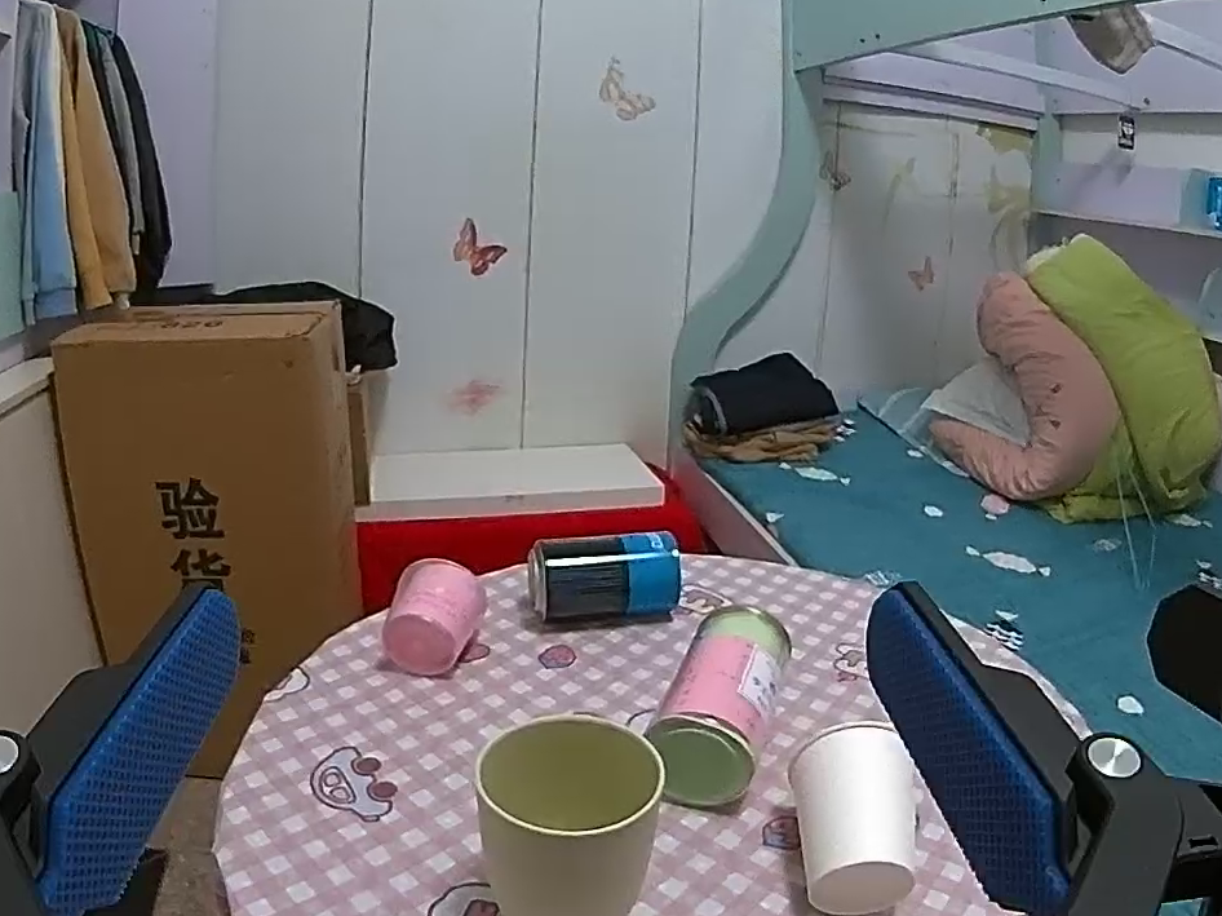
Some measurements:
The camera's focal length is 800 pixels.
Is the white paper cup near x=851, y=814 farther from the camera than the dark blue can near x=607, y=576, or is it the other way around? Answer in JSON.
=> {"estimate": "dark blue can"}
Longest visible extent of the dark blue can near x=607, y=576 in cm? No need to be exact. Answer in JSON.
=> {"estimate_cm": 12}
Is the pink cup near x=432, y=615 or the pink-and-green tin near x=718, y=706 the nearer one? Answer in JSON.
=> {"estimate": "pink-and-green tin"}
